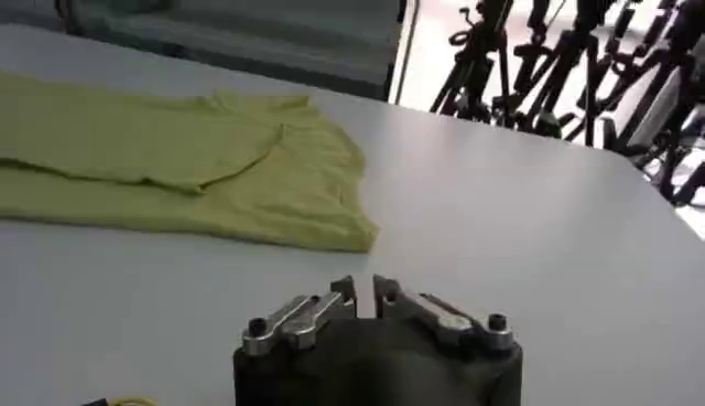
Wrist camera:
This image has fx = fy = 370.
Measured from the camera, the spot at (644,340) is 28.1 cm away.
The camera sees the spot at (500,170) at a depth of 49.0 cm.
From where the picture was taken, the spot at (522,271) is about 32.8 cm away.
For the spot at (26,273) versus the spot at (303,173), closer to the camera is the spot at (26,273).
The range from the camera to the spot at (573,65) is 108.2 cm.
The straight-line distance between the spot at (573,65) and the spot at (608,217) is 86.0 cm.
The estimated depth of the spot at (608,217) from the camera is 43.1 cm.
